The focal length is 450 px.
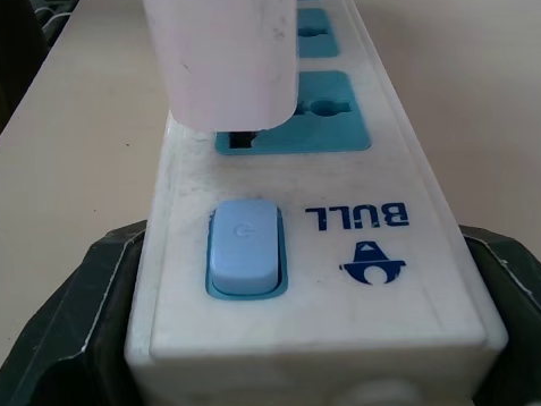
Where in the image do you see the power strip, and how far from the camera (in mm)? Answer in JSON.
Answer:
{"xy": [356, 204], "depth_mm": 77}

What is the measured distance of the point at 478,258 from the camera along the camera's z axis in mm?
75

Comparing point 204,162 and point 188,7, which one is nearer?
point 188,7

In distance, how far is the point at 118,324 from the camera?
6.4cm

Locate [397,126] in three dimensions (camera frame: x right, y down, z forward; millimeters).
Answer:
(27, -16, 94)

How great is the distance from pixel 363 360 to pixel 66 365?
0.129 ft

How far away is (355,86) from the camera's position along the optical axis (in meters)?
0.105

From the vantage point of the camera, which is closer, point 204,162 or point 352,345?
point 352,345

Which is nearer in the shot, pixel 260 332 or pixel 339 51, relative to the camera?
pixel 260 332

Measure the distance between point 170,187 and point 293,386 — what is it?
1.55 inches

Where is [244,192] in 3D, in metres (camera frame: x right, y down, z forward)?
(-0.005, -0.002, 0.080)

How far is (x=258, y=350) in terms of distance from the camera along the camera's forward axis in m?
0.061

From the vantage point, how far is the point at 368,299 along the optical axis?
0.066 m

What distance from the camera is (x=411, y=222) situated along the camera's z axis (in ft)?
0.246

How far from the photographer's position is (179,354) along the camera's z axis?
0.061 m

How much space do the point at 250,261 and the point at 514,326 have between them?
0.039 meters

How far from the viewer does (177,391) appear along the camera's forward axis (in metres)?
0.066

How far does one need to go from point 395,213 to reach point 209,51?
0.040 m
